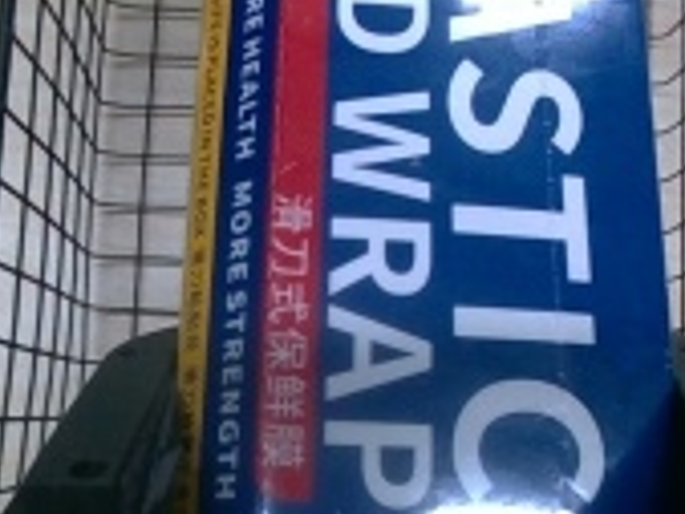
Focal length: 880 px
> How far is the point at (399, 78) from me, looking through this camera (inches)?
The point at (399, 78) has a depth from the camera of 3.6in.
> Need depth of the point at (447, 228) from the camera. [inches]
Along the camera's viewing axis, the point at (447, 228) is 3.4in out.
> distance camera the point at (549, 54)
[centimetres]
From where the picture was taken, the point at (549, 54) is about 9.5cm away.
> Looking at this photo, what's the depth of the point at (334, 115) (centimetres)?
The distance from the camera to the point at (334, 115) is 9.0cm.
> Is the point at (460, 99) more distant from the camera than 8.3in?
no
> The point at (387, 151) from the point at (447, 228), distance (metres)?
The distance separating the point at (387, 151) and the point at (447, 228) is roughly 0.010m.
